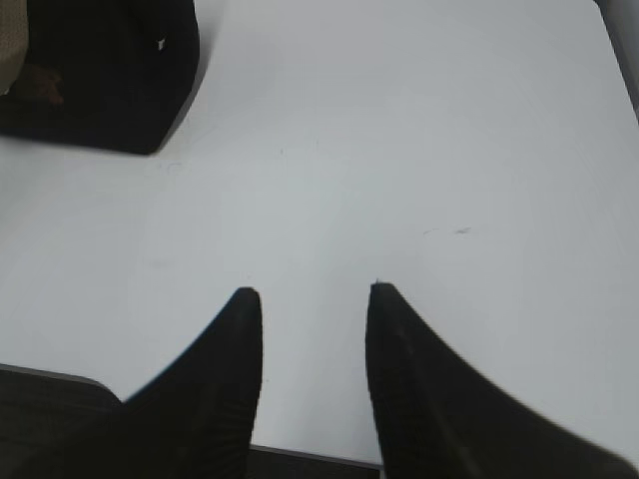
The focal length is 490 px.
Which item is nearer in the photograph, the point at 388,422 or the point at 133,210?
the point at 388,422

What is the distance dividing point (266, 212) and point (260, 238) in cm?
2.5

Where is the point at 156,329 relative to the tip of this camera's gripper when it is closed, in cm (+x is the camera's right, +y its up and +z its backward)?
(-11.6, -5.2, -22.8)

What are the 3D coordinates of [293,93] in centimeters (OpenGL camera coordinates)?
(-2.8, 12.5, -48.0)

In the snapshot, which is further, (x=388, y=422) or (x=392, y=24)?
(x=392, y=24)

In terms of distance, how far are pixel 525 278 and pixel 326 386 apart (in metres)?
0.173

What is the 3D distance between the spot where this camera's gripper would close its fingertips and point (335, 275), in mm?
255

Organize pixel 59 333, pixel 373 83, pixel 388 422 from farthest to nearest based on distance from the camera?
pixel 373 83
pixel 59 333
pixel 388 422

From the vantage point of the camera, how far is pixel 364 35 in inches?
20.81

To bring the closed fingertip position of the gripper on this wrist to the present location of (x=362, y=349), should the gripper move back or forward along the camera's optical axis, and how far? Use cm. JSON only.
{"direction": "forward", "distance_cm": 22.4}

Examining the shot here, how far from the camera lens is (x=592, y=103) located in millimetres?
479

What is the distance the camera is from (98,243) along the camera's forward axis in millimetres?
387

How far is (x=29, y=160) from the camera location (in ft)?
1.412

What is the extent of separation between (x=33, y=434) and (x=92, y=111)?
246mm

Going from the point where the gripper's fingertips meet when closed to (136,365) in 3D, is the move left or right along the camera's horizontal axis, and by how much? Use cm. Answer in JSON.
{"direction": "left", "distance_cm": 12.5}

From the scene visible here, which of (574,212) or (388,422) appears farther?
(574,212)

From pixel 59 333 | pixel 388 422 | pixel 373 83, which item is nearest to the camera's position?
pixel 388 422

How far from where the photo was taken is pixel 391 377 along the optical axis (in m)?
0.094

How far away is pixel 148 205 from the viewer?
1.337 ft

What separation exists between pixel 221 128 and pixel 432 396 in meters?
0.411

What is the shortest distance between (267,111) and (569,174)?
27.9cm

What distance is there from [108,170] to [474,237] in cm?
31.4

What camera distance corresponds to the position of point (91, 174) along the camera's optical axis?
0.424m

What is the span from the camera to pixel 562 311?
363mm

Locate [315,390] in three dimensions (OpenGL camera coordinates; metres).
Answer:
(-0.005, -0.114, -0.329)

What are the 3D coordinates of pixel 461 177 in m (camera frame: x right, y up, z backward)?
(0.122, 0.039, -0.428)

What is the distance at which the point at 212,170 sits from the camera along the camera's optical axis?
1.405 ft
